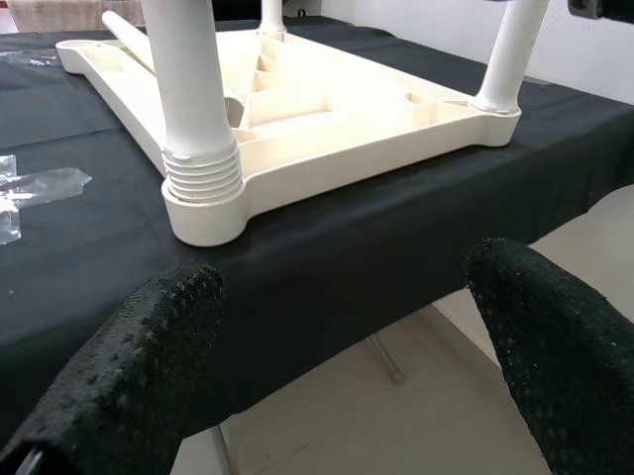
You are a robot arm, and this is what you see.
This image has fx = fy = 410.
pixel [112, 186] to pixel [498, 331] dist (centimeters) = 34.7
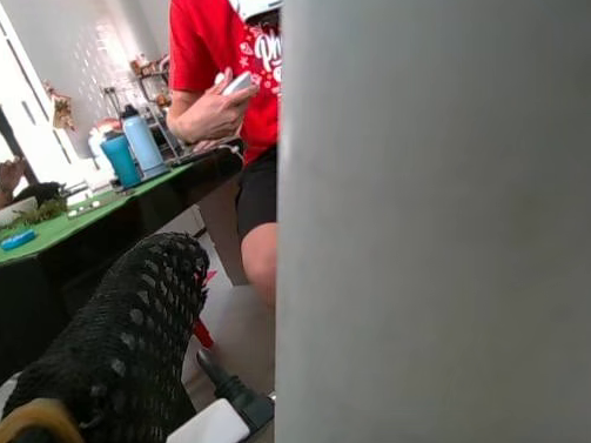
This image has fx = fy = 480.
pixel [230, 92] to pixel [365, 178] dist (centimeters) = 84.3
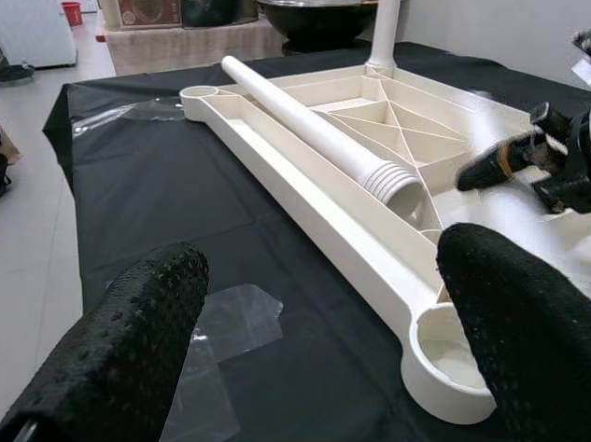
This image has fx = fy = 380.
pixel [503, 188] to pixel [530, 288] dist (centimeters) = 22.3
